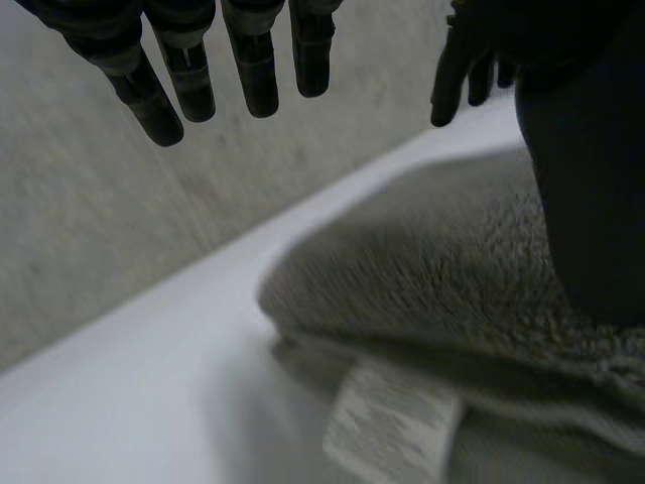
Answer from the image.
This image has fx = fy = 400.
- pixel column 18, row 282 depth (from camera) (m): 0.505
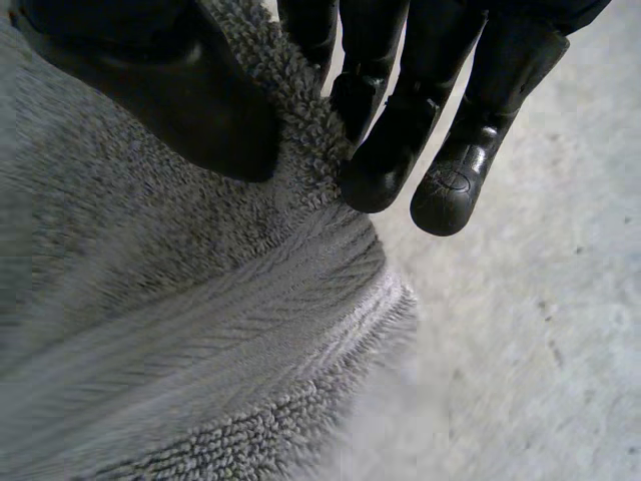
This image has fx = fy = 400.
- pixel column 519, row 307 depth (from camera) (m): 0.598
